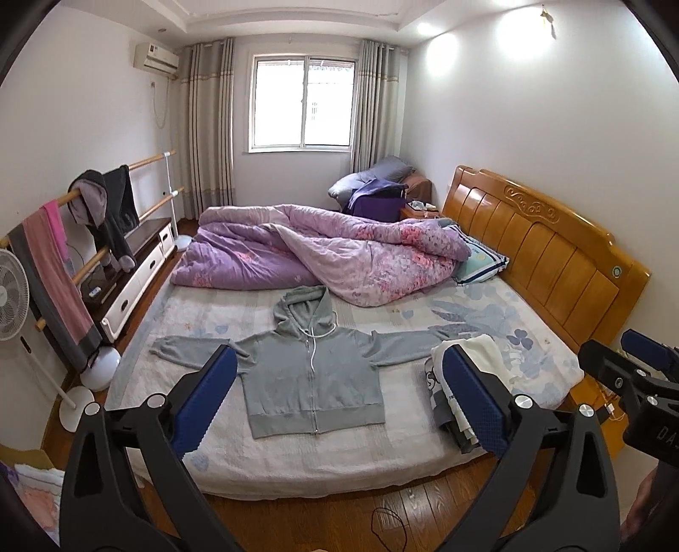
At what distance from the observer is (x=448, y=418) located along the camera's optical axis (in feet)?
2.110

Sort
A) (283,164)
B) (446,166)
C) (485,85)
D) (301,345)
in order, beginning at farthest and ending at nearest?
1. (283,164)
2. (446,166)
3. (485,85)
4. (301,345)

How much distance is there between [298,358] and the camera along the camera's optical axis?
3.006 ft

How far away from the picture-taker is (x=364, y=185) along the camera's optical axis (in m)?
2.504

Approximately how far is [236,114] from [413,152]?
6.970 feet

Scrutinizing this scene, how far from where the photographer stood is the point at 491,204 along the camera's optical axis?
4.938 feet

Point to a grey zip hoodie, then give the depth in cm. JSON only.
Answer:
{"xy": [312, 374], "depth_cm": 86.8}

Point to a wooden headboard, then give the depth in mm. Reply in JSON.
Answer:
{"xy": [552, 259], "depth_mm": 1037}

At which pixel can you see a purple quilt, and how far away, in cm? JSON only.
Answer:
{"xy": [323, 259], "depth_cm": 119.4}

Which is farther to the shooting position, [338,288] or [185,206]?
[185,206]

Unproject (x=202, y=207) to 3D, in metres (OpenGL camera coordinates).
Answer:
(-1.682, 0.860, -2.883)

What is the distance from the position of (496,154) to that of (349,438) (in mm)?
1900

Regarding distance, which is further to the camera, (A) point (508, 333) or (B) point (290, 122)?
(B) point (290, 122)

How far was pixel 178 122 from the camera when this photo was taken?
2272 millimetres

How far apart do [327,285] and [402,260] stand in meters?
0.372

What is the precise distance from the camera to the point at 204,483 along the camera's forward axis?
0.503 meters

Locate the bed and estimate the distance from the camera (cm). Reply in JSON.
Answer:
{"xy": [297, 463], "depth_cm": 59.5}

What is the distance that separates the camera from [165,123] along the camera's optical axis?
2.119 metres

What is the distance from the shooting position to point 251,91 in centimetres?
237.0

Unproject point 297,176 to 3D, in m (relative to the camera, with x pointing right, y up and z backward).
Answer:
(-0.489, 1.221, -3.008)

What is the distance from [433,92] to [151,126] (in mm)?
2915

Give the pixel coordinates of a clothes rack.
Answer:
(91, 266)
